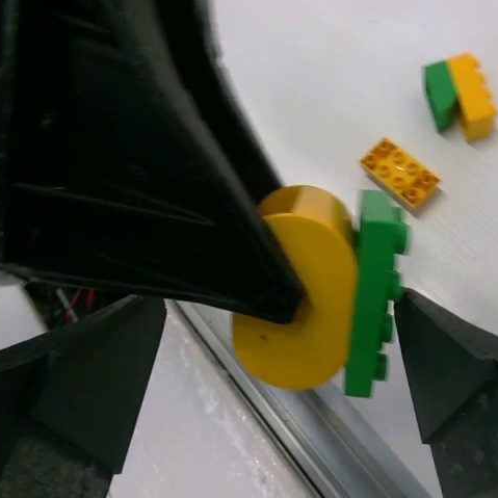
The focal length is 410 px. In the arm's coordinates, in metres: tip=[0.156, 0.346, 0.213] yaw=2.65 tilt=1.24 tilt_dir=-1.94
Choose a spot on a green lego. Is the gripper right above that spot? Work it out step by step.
Green lego: at (383, 230)
Going straight down, the gripper lands at: (278, 297)
Gap right in the picture ≈ 0.042 m
Gap up in the picture ≈ 0.010 m
Picture right, in the arm's axes = (cos(yaw), sin(yaw)) = (cos(2.65), sin(2.65)) = (-0.882, 0.472)
Picture up, in the arm's axes = (-sin(yaw), cos(yaw)) = (-0.472, -0.882)
Move = gap right × picture right + gap up × picture up = 0.042 × (-0.882, 0.472) + 0.010 × (-0.472, -0.882) = (-0.042, 0.011) m
Target = tip + move = (0.156, 0.346) + (-0.042, 0.011) = (0.114, 0.357) m
Length of the move = √((-0.042)² + 0.011²) = 0.043 m
Lined up (within 0.02 m)? 0.043 ≥ 0.02, so no
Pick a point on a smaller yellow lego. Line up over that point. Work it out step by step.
Smaller yellow lego: at (390, 164)
Going straight down, the gripper lands at: (278, 297)
Gap right in the picture ≈ 0.026 m
Gap up in the picture ≈ 0.147 m
Picture right, in the arm's axes = (cos(yaw), sin(yaw)) = (cos(2.65), sin(2.65)) = (-0.882, 0.472)
Picture up, in the arm's axes = (-sin(yaw), cos(yaw)) = (-0.472, -0.882)
Move = gap right × picture right + gap up × picture up = 0.026 × (-0.882, 0.472) + 0.147 × (-0.472, -0.882) = (-0.092, -0.117) m
Target = tip + move = (0.156, 0.346) + (-0.092, -0.117) = (0.064, 0.229) m
Length of the move = √((-0.092)² + (-0.117)²) = 0.149 m
Already lined up (within 0.02 m)? 0.149 ≥ 0.02, so no
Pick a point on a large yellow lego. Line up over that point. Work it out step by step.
Large yellow lego: at (477, 110)
Going straight down, the gripper lands at: (278, 297)
Gap right in the picture ≈ 0.097 m
Gap up in the picture ≈ 0.175 m
Picture right, in the arm's axes = (cos(yaw), sin(yaw)) = (cos(2.65), sin(2.65)) = (-0.882, 0.472)
Picture up, in the arm's axes = (-sin(yaw), cos(yaw)) = (-0.472, -0.882)
Move = gap right × picture right + gap up × picture up = 0.097 × (-0.882, 0.472) + 0.175 × (-0.472, -0.882) = (-0.168, -0.109) m
Target = tip + move = (0.156, 0.346) + (-0.168, -0.109) = (-0.012, 0.237) m
Length of the move = √((-0.168)² + (-0.109)²) = 0.200 m
Already lined up (within 0.02 m)? 0.200 ≥ 0.02, so no
